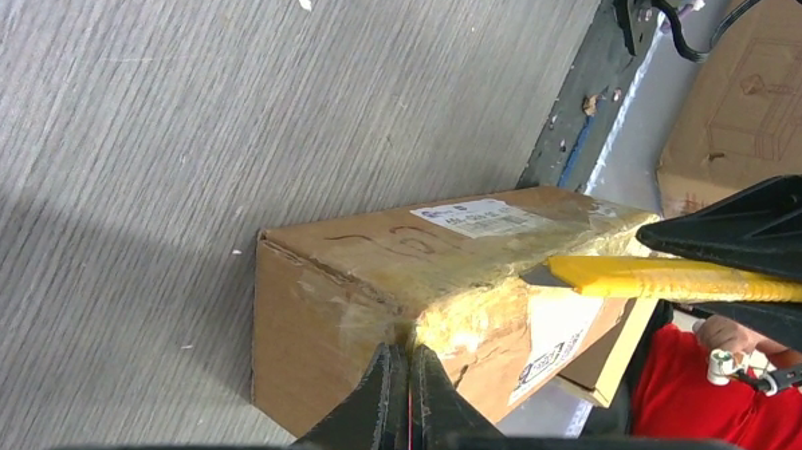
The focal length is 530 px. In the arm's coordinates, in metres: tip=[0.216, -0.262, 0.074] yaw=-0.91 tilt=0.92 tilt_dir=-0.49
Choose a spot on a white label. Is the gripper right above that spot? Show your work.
White label: pixel (486, 217)
Going straight down, the gripper lands at: (335, 319)
Offset right in the picture ≈ 0.101 m
Offset up in the picture ≈ -0.002 m
Picture right, in the arm's axes = (cos(yaw), sin(yaw)) = (cos(-0.91), sin(-0.91)) = (0.614, -0.790)
Picture up, in the arm's axes = (-sin(yaw), cos(yaw)) = (0.790, 0.614)
Move = offset right × picture right + offset up × picture up = 0.101 × (0.614, -0.790) + (-0.002) × (0.790, 0.614) = (0.060, -0.081) m
Target = tip + move = (0.216, -0.262) + (0.060, -0.081) = (0.276, -0.343) m
Distance to move = √(0.060² + (-0.081)²) = 0.101 m
Lined up (within 0.02 m)? 0.101 ≥ 0.02, so no
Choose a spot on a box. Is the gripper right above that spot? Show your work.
Box: pixel (423, 273)
Going straight down, the gripper lands at: (335, 319)
Offset right in the picture ≈ 0.020 m
Offset up in the picture ≈ 0.014 m
Picture right, in the arm's axes = (cos(yaw), sin(yaw)) = (cos(-0.91), sin(-0.91)) = (0.614, -0.790)
Picture up, in the arm's axes = (-sin(yaw), cos(yaw)) = (0.790, 0.614)
Move = offset right × picture right + offset up × picture up = 0.020 × (0.614, -0.790) + 0.014 × (0.790, 0.614) = (0.023, -0.007) m
Target = tip + move = (0.216, -0.262) + (0.023, -0.007) = (0.239, -0.269) m
Distance to move = √(0.023² + (-0.007)²) = 0.024 m
Lined up (within 0.02 m)? 0.024 ≥ 0.02, so no
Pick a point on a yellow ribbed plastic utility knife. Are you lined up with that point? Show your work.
Yellow ribbed plastic utility knife: pixel (676, 280)
Going straight down, the gripper lands at: (335, 319)
Offset right in the picture ≈ 0.101 m
Offset up in the picture ≈ -0.004 m
Picture right, in the arm's axes = (cos(yaw), sin(yaw)) = (cos(-0.91), sin(-0.91)) = (0.614, -0.790)
Picture up, in the arm's axes = (-sin(yaw), cos(yaw)) = (0.790, 0.614)
Move = offset right × picture right + offset up × picture up = 0.101 × (0.614, -0.790) + (-0.004) × (0.790, 0.614) = (0.059, -0.082) m
Target = tip + move = (0.216, -0.262) + (0.059, -0.082) = (0.275, -0.344) m
Distance to move = √(0.059² + (-0.082)²) = 0.101 m
Lined up (within 0.02 m)? 0.101 ≥ 0.02, so no
